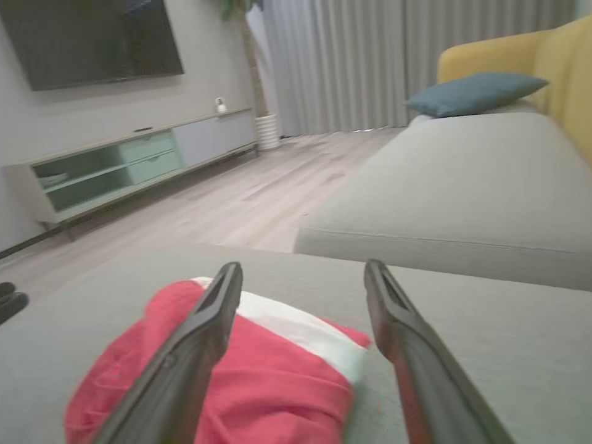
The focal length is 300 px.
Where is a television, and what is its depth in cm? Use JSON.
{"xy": [89, 39], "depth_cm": 199.5}
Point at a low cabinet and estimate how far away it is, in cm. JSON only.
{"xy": [139, 166], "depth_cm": 214.7}
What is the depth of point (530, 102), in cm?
141.2
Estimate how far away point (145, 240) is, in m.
1.646
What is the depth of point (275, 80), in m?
3.902
